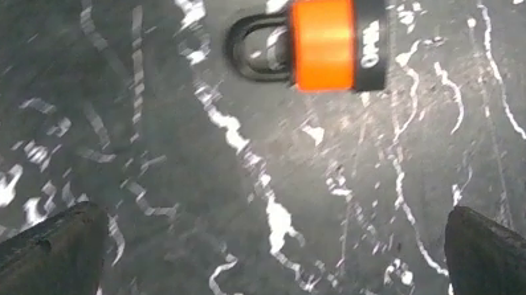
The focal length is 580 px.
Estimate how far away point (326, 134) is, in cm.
29.4
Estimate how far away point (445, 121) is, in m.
0.303
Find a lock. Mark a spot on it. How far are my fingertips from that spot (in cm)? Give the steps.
Where the fingertips would meet: at (273, 216), depth ~ 14.9 cm
Lock: at (337, 37), depth ~ 25.6 cm
Forward = object depth - fingertip depth = 25.6 - 14.9 = 10.7 cm
Right of the fingertips ~ 2.7 cm
Down from the fingertips ~ -6.7 cm
Distance = sqrt(forward**2 + right**2 + down**2) = sqrt(10.7**2 + 2.7**2 + (-6.7)**2) = 12.9 cm
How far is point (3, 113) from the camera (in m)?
0.262
